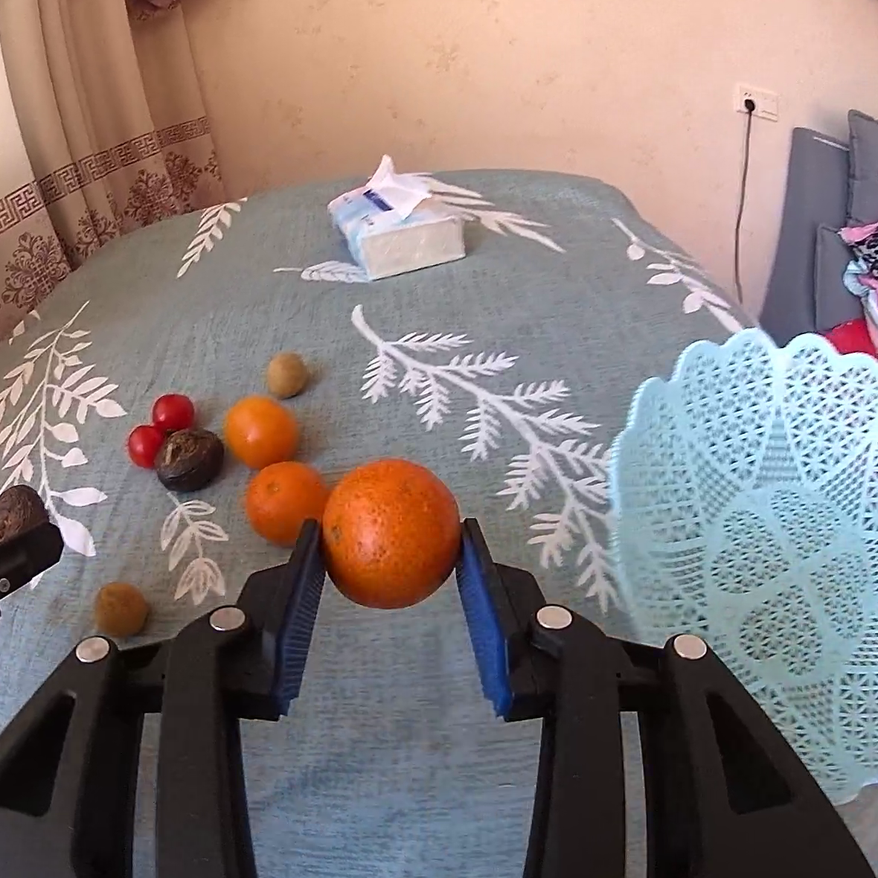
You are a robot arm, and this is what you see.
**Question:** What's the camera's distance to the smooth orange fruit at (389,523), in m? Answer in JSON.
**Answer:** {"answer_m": 0.103}

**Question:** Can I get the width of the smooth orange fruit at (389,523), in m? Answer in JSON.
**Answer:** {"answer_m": 0.033}

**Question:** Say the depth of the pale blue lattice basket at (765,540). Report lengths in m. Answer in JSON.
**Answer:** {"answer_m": 0.151}

